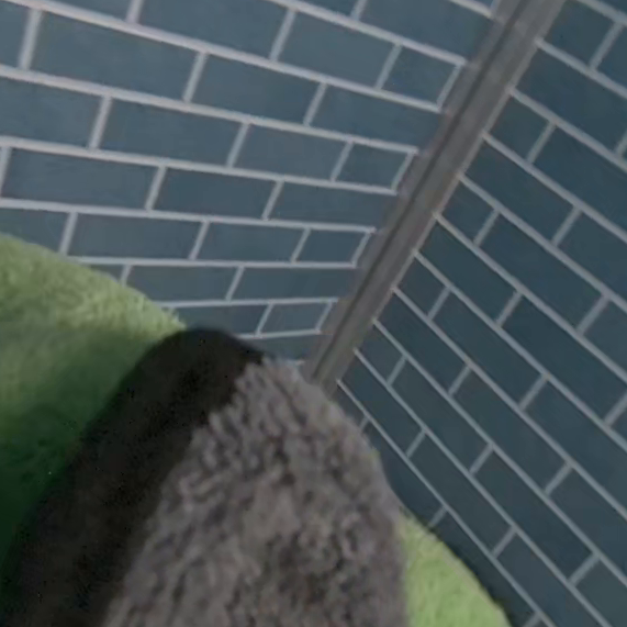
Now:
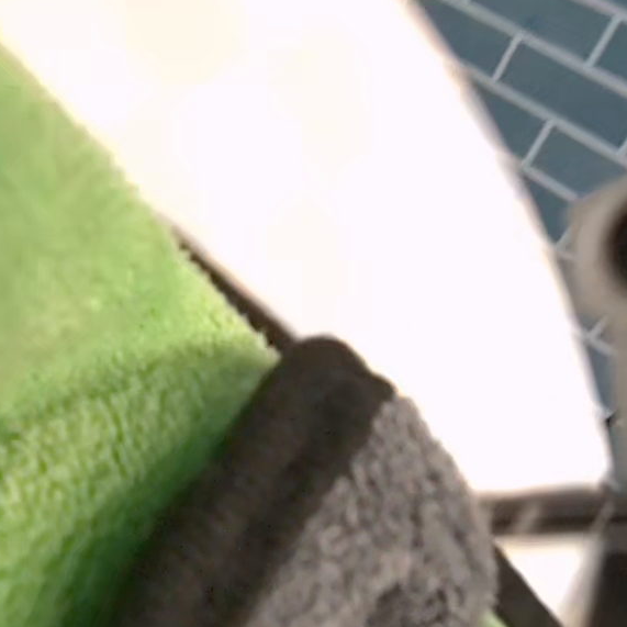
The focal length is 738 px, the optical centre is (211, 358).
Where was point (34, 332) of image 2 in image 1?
moved
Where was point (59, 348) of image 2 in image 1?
moved
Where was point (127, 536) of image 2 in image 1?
moved
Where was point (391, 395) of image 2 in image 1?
moved
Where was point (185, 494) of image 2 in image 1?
moved
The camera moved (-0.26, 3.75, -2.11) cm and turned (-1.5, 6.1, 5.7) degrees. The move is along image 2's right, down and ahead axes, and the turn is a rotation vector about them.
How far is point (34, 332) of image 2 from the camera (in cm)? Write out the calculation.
Match in image 1: it moved, so can't triangulate
Estimated depth: about 6.0 cm
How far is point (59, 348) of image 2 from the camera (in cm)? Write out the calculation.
Match in image 1: it moved, so can't triangulate
Estimated depth: about 6.2 cm
